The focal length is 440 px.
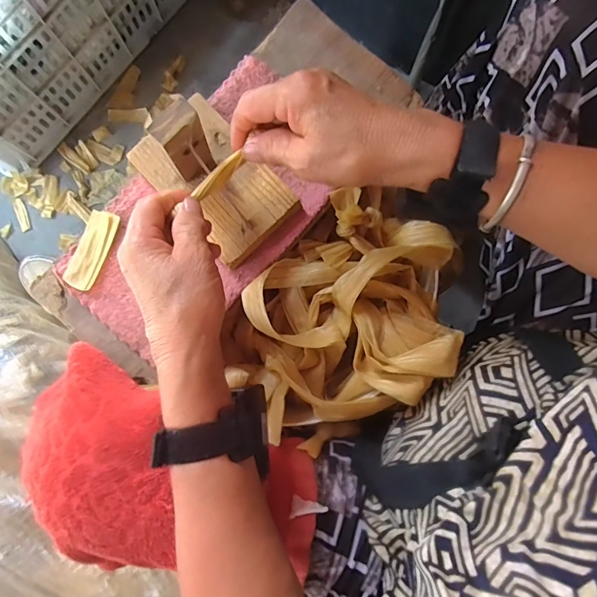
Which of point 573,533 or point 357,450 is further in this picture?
point 357,450

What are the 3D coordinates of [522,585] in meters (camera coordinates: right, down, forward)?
(0.111, 0.142, 0.218)

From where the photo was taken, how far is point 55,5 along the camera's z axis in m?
0.603

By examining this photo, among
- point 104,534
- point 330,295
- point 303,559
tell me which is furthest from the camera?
point 330,295

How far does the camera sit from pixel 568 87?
318 millimetres

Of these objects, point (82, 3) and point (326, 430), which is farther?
point (82, 3)

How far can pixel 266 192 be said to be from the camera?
0.398 meters

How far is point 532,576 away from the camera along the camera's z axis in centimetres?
21.9

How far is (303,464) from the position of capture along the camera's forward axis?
388mm

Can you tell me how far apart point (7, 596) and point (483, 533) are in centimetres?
59.6

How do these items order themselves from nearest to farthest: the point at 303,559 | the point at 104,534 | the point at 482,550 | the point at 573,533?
1. the point at 573,533
2. the point at 482,550
3. the point at 104,534
4. the point at 303,559

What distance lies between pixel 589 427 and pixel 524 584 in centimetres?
8.8

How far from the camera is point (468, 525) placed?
26.7cm

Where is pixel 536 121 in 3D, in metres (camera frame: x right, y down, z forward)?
(0.184, -0.138, 0.343)

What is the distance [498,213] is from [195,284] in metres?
0.201

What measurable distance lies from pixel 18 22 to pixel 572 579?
801 millimetres

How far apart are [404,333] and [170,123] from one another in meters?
0.265

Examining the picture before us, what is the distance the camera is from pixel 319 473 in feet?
1.298

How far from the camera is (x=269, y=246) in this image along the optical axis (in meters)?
0.407

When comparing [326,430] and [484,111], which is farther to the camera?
[326,430]

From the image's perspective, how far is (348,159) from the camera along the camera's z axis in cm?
27.4

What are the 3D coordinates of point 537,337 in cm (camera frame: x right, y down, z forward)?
(20.1, 3.3, 37.1)

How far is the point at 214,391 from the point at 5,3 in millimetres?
598
